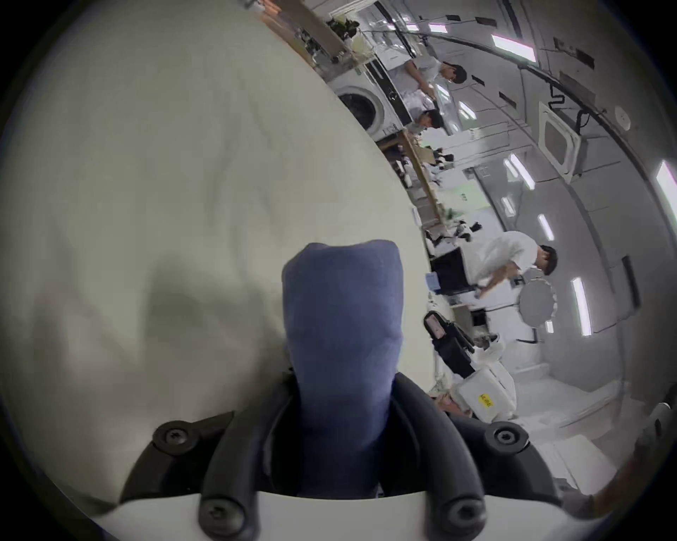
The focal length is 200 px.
**Which sits closer to the camera, the point at x=299, y=133 or the point at x=229, y=394, in this frame? Tell me briefly.**
The nearer one is the point at x=229, y=394.

**In this image, which is closer: the point at x=254, y=208 or the point at x=218, y=200? Tell me briefly.**
The point at x=218, y=200.

**What is the distance between the point at x=229, y=394 and the point at x=218, y=200, measured point to point? Report lengths in mm. A rough figure will do. Tell me briefly.**
Close to 165 millimeters.

**Guess how far the point at x=425, y=260 is from the lens. Report lengths in mm. A rough figure will do. Tell me briefly.**
I'd say 1105 millimeters.

**Find the distance between the point at x=195, y=210 and the camera. Report lengths in mm. A rough figure will do. Tell me briefly.**
About 134 millimeters.

**I'd like the distance from the camera to the point at x=210, y=148. Report lengths in mm. A rough figure will do. Tell me briefly.**
Estimated at 150 millimeters.

**how far is it the point at x=299, y=133 to the point at x=425, y=260
Report lengths in mm. A rough figure will do. Tell me briefly.**
Straight line: 1006 millimeters.

